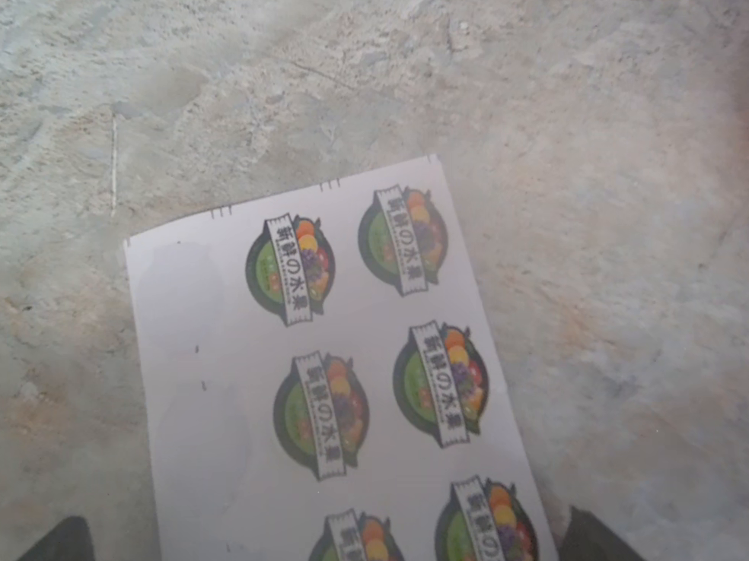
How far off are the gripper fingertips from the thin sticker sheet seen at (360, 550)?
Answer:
Something like 0.008 meters.
